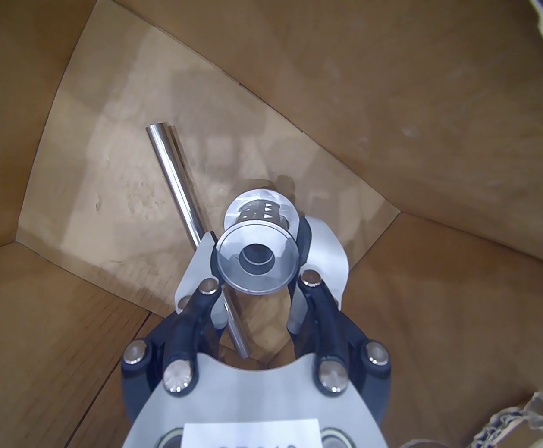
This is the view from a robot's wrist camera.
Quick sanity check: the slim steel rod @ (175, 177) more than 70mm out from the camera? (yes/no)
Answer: yes
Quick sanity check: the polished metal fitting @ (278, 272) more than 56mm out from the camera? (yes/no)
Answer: yes
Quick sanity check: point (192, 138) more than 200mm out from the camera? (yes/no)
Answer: no
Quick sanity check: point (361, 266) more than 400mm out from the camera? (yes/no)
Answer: no
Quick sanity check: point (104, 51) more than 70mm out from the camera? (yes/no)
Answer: yes
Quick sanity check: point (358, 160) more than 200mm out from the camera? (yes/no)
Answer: no
